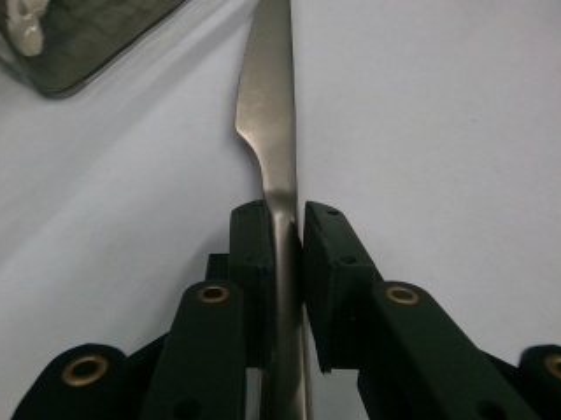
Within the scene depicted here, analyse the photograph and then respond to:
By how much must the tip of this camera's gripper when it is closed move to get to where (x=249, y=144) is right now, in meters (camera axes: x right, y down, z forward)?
(-0.010, -0.027, 0.001)

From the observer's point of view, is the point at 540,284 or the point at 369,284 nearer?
the point at 369,284

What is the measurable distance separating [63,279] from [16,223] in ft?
0.088

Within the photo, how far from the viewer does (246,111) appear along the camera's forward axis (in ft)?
0.400

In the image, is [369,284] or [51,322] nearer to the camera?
[369,284]

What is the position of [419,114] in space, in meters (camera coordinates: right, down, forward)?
(0.051, -0.036, 0.145)

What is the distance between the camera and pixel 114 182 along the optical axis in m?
0.123

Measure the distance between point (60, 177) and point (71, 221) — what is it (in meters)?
0.018

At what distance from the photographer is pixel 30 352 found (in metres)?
0.096

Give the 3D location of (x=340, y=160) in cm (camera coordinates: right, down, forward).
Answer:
(2.0, -1.7, 13.3)

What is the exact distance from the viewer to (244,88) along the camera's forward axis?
0.128 metres

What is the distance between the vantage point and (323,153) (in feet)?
0.438

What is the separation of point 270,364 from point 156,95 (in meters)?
0.108

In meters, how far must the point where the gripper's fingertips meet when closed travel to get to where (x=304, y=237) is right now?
0.020

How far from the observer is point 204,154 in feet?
0.427

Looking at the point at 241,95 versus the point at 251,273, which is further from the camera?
the point at 241,95

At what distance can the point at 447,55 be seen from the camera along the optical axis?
0.162 m

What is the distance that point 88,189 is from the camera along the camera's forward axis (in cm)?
12.1

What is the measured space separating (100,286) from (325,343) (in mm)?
68

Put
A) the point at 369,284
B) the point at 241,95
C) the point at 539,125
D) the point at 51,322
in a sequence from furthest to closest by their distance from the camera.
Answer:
the point at 539,125 → the point at 241,95 → the point at 51,322 → the point at 369,284

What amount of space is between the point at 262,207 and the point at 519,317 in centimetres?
7.9

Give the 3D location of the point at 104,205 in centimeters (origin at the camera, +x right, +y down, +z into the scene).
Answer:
(-5.7, -0.1, 11.8)

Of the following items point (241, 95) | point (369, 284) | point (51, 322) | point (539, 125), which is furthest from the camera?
point (539, 125)

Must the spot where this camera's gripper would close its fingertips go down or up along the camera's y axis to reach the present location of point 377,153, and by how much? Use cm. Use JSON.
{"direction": "up", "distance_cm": 2.7}

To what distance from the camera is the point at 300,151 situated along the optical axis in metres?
0.129

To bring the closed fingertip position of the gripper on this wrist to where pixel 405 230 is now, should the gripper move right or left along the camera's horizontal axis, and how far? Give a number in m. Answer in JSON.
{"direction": "right", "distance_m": 0.038}

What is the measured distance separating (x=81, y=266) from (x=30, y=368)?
0.096 ft
